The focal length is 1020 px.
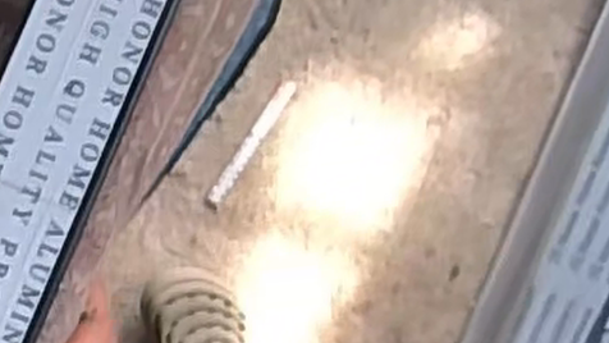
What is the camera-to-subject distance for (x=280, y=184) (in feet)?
4.071

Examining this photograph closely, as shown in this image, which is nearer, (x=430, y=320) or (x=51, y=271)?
(x=51, y=271)

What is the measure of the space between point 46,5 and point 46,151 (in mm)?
61

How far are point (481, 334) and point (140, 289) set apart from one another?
16.70 inches

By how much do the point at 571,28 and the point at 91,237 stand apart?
1.008 m

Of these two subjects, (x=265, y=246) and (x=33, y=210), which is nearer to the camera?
(x=33, y=210)

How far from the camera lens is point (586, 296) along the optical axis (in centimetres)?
128.0

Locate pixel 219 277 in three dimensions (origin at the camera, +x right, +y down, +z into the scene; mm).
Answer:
(-101, 126, 1210)

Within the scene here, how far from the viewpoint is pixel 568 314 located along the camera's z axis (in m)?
1.275

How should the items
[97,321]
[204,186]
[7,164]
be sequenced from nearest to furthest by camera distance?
[7,164] → [97,321] → [204,186]

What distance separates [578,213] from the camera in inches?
51.22

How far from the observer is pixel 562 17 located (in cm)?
133.9

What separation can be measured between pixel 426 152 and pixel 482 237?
0.127m

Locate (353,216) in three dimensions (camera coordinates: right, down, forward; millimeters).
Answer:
(59, 55, 1251)

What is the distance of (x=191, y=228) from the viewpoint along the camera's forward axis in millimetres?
1203

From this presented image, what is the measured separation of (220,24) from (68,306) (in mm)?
148

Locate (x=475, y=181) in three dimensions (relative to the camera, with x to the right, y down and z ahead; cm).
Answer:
(20.8, 1.3, 129.4)

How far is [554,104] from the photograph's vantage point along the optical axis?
1.327 meters

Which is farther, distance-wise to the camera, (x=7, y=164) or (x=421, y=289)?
(x=421, y=289)

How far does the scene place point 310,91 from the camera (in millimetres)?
1259

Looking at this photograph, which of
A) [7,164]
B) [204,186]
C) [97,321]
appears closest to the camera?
[7,164]

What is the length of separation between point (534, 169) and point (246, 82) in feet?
1.217

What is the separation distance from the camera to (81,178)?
1.374 feet
